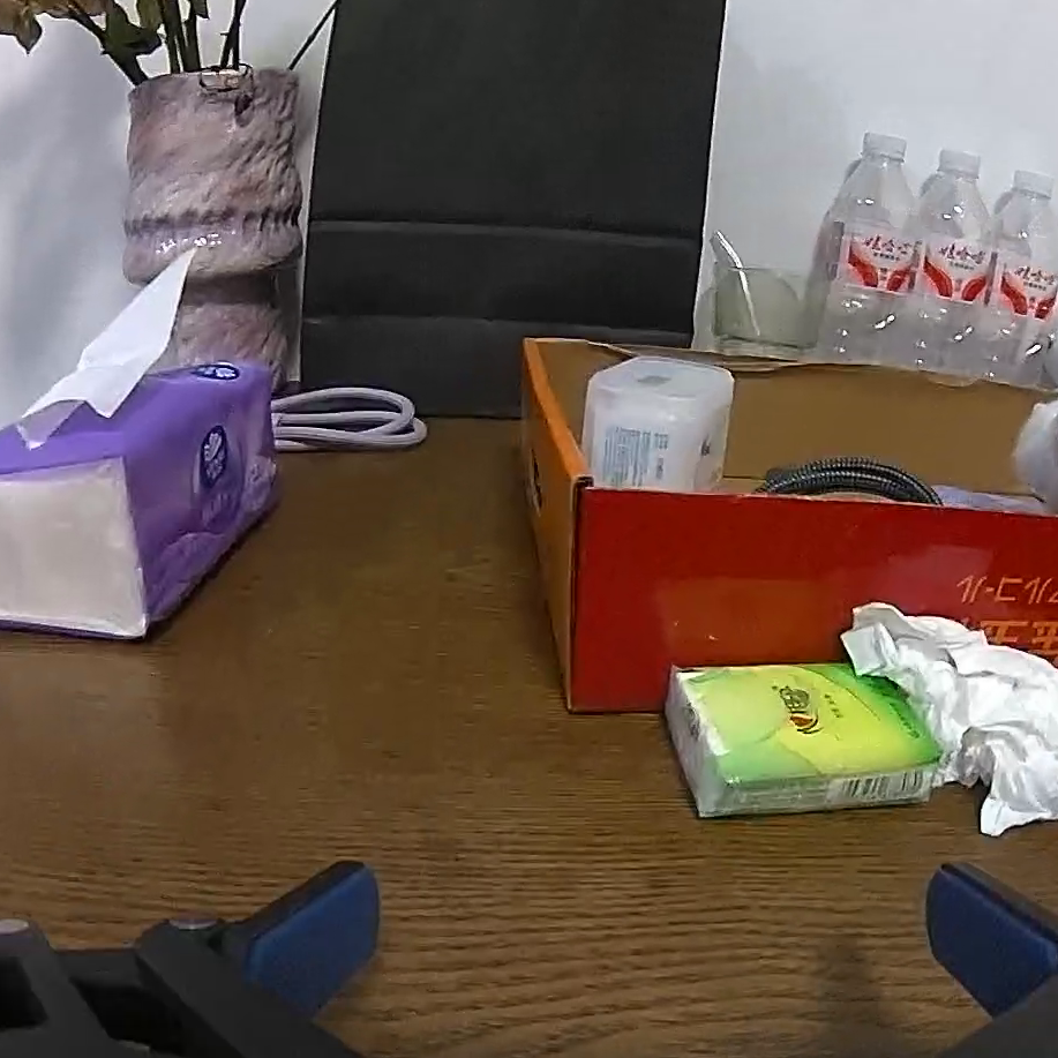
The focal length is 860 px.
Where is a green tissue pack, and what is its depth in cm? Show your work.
Pixel: (764, 740)
Opposite edges: (674, 744), (926, 730)
Size in the image = sqrt((926 - 674)^2 + (744 - 730)^2) = 252 px
True size ≈ 6.9 cm
Distance from the camera = focal length * true size / size in the image = 860 * 6.9 / 252 = 23.5 cm
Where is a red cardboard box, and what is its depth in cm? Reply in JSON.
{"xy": [655, 584], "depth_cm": 23.5}
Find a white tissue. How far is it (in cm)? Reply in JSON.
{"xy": [1014, 723], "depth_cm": 22.7}
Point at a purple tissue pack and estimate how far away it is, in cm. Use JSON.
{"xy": [97, 526], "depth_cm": 23.8}
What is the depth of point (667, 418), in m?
0.27
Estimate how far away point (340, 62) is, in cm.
41.6
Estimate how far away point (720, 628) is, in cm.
24.6
